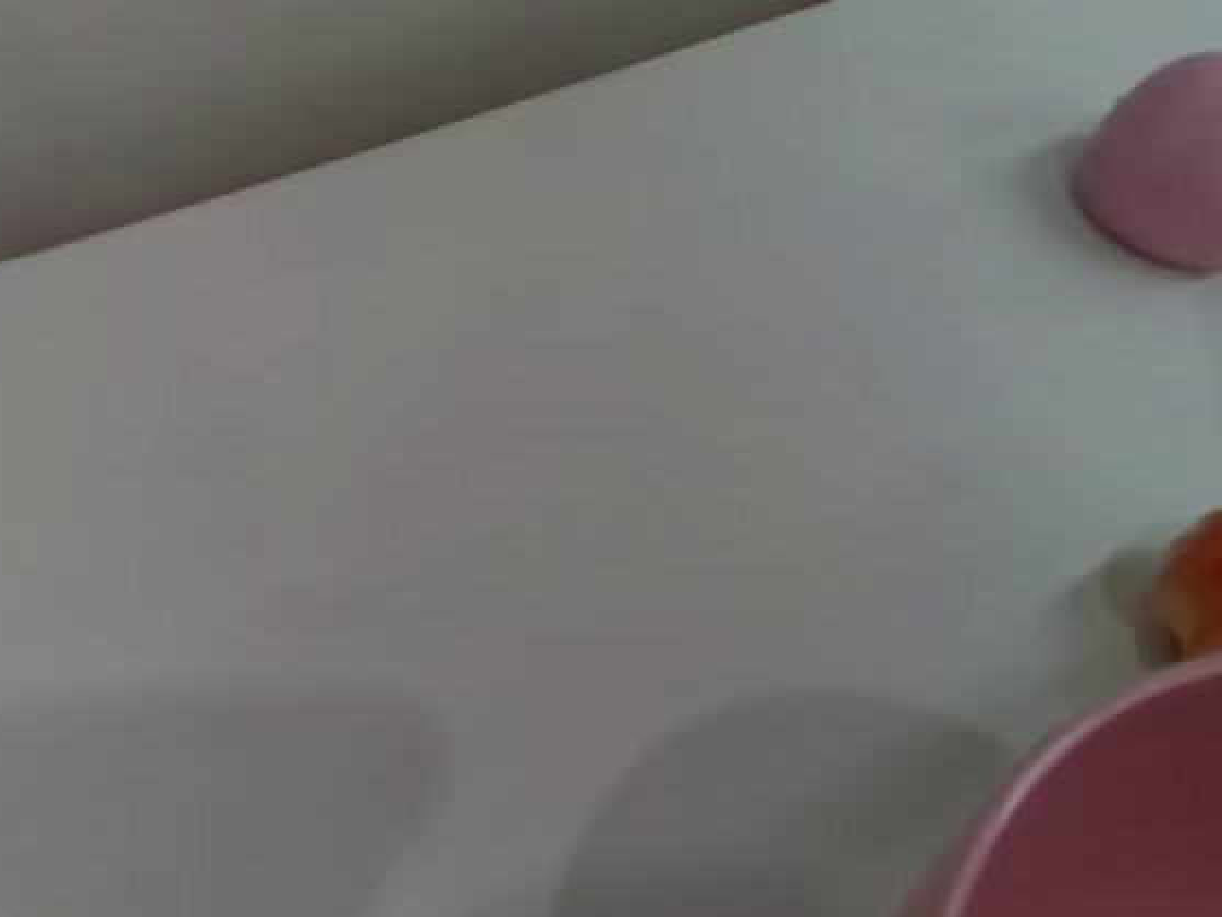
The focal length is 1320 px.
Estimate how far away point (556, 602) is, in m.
0.327
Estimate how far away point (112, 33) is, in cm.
35.5
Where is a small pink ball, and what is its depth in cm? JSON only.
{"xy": [1146, 181], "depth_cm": 41.1}
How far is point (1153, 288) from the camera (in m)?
0.420
